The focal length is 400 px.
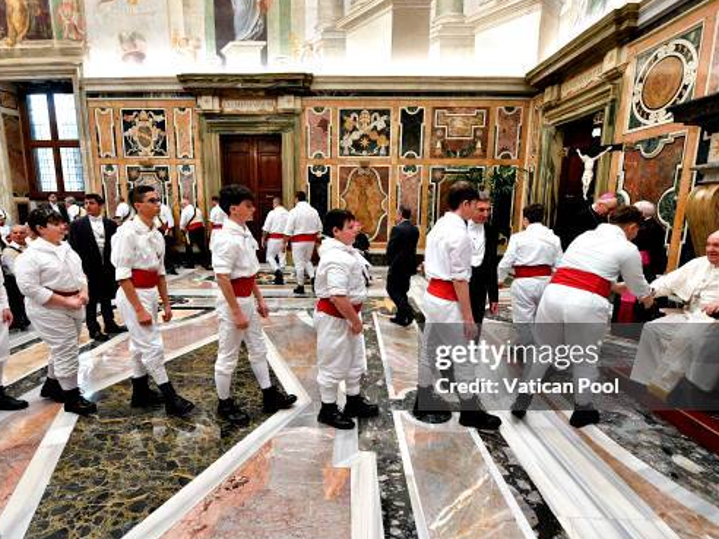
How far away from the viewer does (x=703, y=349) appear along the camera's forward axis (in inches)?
116

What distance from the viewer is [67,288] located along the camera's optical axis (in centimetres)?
285

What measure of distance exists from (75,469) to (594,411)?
356 centimetres

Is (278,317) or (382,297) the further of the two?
(382,297)

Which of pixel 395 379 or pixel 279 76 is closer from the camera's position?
pixel 395 379

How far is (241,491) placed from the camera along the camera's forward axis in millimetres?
2257

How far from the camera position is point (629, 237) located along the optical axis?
3.00m

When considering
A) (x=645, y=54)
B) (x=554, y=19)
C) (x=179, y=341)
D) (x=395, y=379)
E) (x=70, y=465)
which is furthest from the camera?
(x=554, y=19)

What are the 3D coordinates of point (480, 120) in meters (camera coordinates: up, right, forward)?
(3.24, 2.60, 8.81)

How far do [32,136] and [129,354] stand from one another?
28.6 feet

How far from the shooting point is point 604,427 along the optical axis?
120 inches

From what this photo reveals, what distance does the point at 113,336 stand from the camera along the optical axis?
452 centimetres

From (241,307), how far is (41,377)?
89.4 inches

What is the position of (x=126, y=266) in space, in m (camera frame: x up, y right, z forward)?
(0.02, -1.65, 2.73)

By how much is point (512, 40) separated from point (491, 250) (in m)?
6.16

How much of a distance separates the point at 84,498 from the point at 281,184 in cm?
771

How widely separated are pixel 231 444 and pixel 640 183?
5.69 meters

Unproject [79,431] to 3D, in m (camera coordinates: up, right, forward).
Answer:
(-1.16, -2.00, 2.74)

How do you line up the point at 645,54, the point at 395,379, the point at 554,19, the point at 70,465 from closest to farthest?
the point at 70,465, the point at 395,379, the point at 645,54, the point at 554,19

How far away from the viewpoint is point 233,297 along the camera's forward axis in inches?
105

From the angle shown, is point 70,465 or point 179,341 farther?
point 179,341

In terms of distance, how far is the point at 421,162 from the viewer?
899cm

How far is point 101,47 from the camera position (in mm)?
8239
